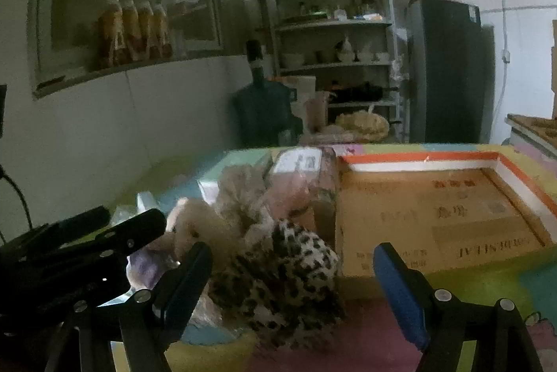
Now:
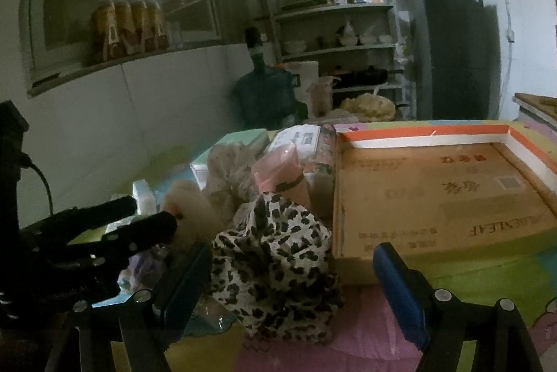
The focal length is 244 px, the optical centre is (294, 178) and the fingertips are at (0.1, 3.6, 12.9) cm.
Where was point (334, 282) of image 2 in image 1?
[338, 298]
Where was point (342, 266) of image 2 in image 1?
[343, 283]
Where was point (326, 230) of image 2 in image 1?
[335, 254]
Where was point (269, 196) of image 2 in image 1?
[284, 223]
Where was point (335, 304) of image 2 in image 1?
[338, 316]
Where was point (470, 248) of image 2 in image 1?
[457, 269]
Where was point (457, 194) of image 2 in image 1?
[447, 218]
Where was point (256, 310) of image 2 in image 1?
[271, 322]
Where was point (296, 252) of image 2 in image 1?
[308, 273]
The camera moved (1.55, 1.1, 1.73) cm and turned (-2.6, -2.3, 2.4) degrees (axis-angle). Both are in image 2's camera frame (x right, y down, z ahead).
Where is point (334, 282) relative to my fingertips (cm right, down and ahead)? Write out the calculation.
Match in image 1: (338, 298)
Lens distortion: too large to triangulate
Estimated depth ≈ 12.6 cm
Right of the camera ≈ 2.2 cm
Down from the camera ≈ 5.8 cm
Offset = (right, down, depth) − fingertips = (2.2, 5.8, 12.6) − (0.1, 3.6, 12.9) = (2.1, 2.2, -0.3) cm
If I closed now, would that point be between the fingertips? no
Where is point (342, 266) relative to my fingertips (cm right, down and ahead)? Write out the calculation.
Match in image 1: (343, 283)
Lens distortion: too large to triangulate
Estimated depth ≈ 15.3 cm
Right of the camera ≈ 3.2 cm
Down from the camera ≈ 5.8 cm
Offset = (right, down, depth) − fingertips = (3.2, 5.8, 15.3) − (0.1, 3.6, 12.9) = (3.1, 2.2, 2.4) cm
If I closed now, would that point be between the fingertips? no
